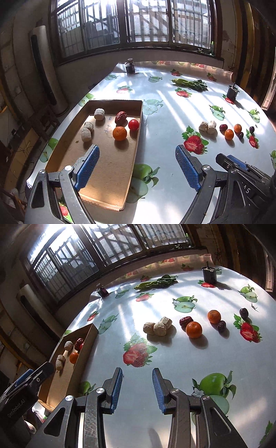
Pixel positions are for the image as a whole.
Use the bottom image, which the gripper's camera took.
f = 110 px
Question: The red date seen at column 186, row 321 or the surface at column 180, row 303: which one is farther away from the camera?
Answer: The surface at column 180, row 303

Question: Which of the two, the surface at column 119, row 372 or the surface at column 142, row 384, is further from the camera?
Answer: The surface at column 142, row 384

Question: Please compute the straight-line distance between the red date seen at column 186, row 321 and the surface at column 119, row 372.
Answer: About 17.5 cm

